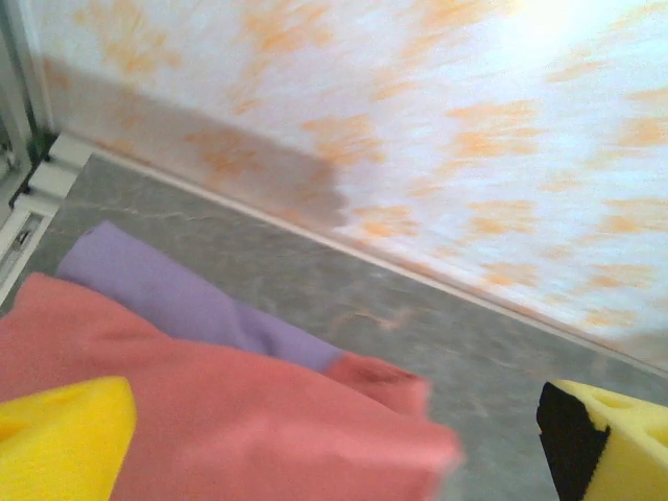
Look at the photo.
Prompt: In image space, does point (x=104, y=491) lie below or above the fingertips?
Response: below

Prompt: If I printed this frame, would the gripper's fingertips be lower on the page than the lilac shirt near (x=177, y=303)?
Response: yes

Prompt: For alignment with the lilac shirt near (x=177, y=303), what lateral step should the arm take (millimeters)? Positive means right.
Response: -88

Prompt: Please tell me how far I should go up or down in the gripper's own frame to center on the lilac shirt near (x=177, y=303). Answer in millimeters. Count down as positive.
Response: 54

